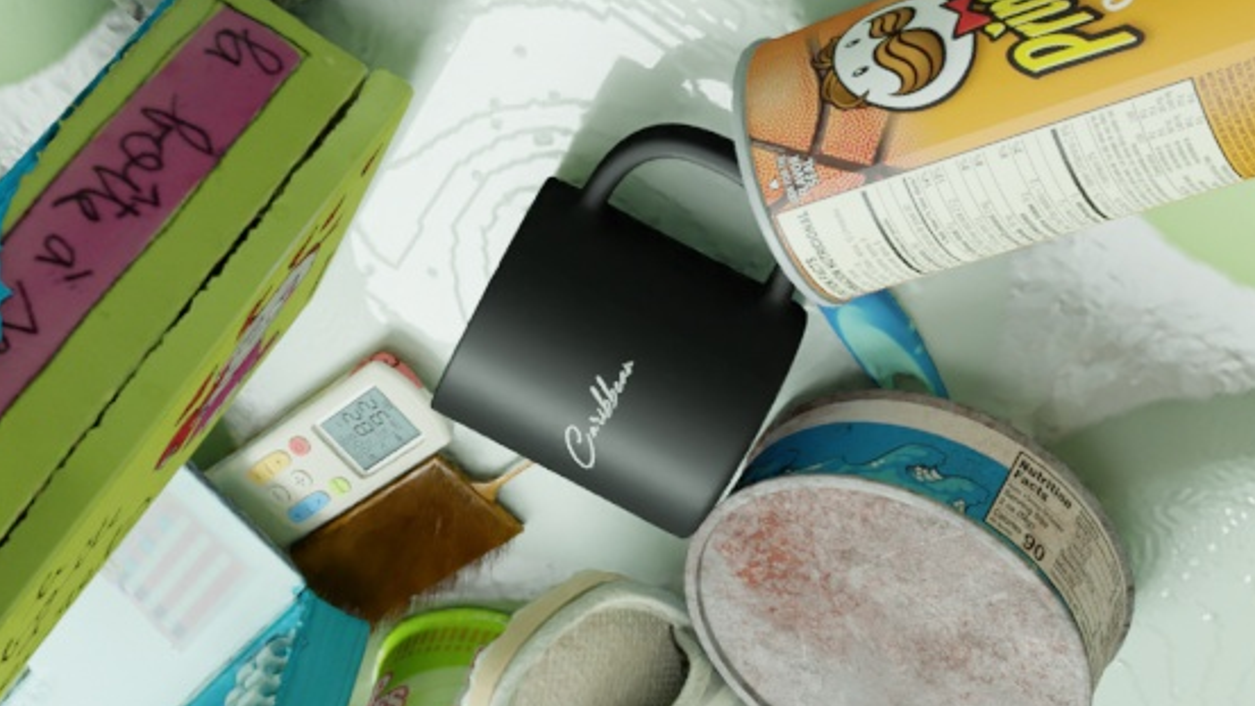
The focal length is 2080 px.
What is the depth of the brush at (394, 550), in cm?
72.6
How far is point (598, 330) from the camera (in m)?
0.573
